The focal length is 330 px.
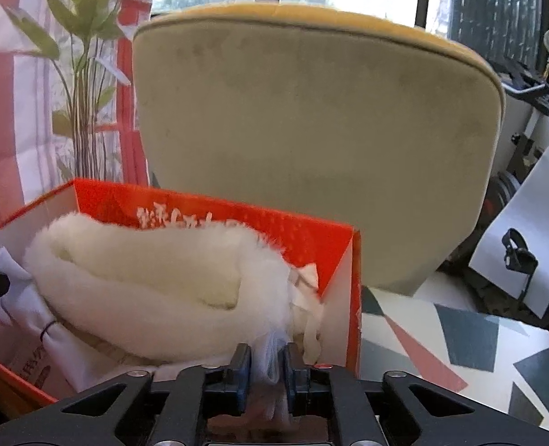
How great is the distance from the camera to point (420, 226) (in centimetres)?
37.2

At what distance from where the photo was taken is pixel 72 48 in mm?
520

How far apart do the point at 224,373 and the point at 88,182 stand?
30.3 centimetres

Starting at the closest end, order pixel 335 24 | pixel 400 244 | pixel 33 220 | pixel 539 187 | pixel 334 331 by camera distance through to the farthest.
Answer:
pixel 334 331, pixel 335 24, pixel 33 220, pixel 400 244, pixel 539 187

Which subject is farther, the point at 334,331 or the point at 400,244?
the point at 400,244

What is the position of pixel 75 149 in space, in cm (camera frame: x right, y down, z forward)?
(-41.7, -17.0, 61.7)

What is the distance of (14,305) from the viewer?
0.643ft

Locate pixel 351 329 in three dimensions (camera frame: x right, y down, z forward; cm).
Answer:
(4.3, 5.7, 17.3)

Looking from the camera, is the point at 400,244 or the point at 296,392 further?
the point at 400,244

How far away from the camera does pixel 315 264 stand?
0.956 feet

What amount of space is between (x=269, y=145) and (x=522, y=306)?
0.968m

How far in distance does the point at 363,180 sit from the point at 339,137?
0.178 ft

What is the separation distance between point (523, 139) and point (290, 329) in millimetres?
1283

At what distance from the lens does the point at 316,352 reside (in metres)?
0.215

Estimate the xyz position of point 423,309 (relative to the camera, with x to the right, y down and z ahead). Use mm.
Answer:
(194, 107, 396)

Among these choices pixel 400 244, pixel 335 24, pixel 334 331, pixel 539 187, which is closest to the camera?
pixel 334 331

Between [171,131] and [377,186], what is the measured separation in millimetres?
238

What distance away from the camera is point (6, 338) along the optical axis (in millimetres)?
191

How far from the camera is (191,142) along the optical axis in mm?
369

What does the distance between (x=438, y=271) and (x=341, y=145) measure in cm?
135.2

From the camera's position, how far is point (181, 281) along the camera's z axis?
0.214 metres

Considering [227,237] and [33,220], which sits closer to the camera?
[227,237]

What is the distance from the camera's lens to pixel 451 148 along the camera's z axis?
0.966 ft
